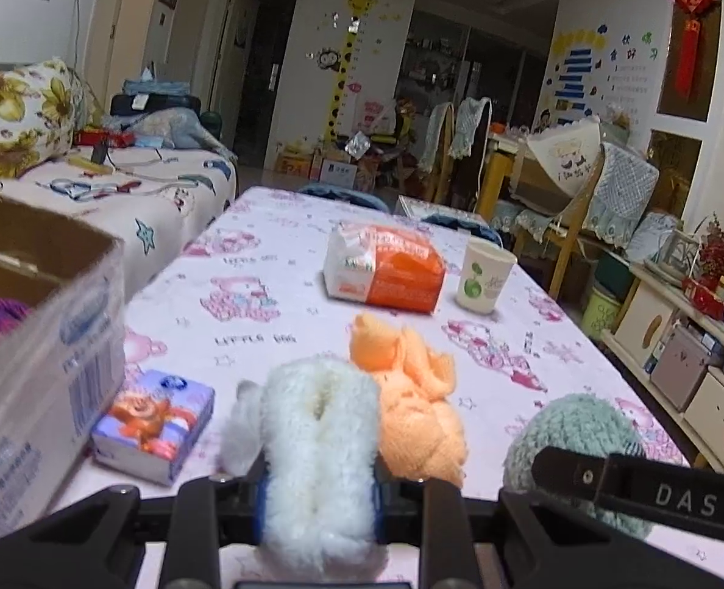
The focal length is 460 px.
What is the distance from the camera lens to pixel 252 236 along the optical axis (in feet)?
1.928

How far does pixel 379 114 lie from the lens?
11.993 ft

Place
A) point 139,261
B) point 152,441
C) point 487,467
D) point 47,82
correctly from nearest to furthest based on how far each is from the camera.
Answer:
point 152,441, point 487,467, point 139,261, point 47,82

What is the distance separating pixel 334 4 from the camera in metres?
3.246

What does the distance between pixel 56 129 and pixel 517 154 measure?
1719 mm

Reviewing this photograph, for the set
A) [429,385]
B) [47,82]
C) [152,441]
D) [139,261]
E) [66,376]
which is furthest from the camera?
[47,82]

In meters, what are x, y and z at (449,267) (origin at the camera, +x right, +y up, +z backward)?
(0.130, 0.041, -0.671)

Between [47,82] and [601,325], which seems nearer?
[47,82]

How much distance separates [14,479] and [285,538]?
0.374ft

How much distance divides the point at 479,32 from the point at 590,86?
199.1 centimetres

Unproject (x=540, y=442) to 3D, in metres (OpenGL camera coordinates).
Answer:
(0.075, -0.059, -0.172)

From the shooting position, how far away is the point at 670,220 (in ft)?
4.959

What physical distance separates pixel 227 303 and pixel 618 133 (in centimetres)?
215.7

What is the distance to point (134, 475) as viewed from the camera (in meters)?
0.192

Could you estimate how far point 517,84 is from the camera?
4058mm

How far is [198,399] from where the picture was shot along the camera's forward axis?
231mm

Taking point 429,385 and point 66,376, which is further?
point 429,385

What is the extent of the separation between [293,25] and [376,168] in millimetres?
1439

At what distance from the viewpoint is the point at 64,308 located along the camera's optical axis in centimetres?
14.7

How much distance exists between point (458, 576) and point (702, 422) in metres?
1.419

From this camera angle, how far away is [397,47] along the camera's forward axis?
3448 millimetres

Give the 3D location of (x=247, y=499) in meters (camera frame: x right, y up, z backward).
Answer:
(-0.026, -0.047, -0.095)

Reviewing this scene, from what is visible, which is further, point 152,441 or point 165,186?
point 165,186
